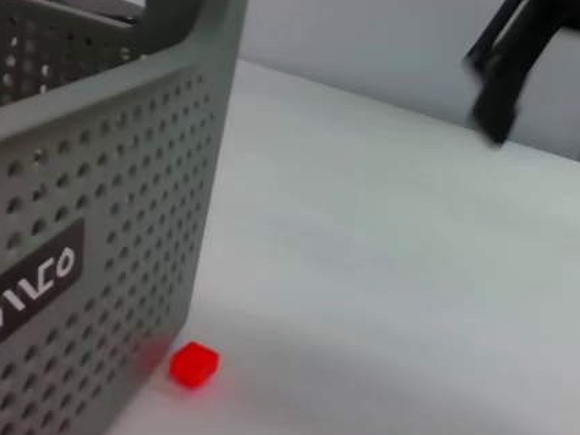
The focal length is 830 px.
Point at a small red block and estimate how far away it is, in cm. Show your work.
Position in the image: (194, 362)
Endpoints: (177, 381), (208, 349)
Size in pixels = √((208 − 177)² + (381 − 349)²) = 45 px
True size ≈ 1.9 cm
Distance from the camera = focal length × true size ÷ size in pixels = 830 × 1.9 ÷ 45 = 35.0 cm
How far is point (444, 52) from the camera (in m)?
0.838
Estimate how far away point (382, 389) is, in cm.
39.7
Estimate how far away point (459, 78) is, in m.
0.844
